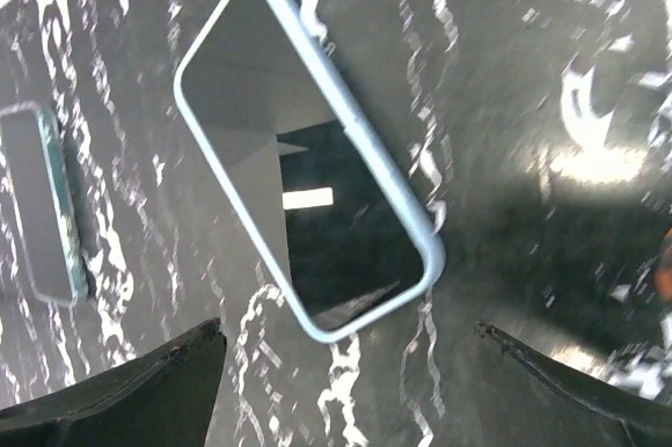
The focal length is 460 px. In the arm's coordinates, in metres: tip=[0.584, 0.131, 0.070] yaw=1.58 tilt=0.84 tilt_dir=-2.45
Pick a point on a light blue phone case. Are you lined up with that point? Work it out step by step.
Light blue phone case: at (357, 129)
Going straight down, the gripper lands at: (403, 299)
Error right in the picture ≈ -0.020 m
Error up in the picture ≈ 0.065 m
Picture right, in the arm's axes = (cos(yaw), sin(yaw)) = (cos(1.58), sin(1.58)) = (-0.009, 1.000)
Picture up, in the arm's axes = (-sin(yaw), cos(yaw)) = (-1.000, -0.009)
Move = error right × picture right + error up × picture up = -0.020 × (-0.009, 1.000) + 0.065 × (-1.000, -0.009) = (-0.065, -0.021) m
Goal = tip + move = (0.584, 0.131) + (-0.065, -0.021) = (0.519, 0.110) m
Length of the move = √((-0.065)² + (-0.021)²) = 0.068 m
Lined up (within 0.02 m)? 0.068 ≥ 0.02, so no
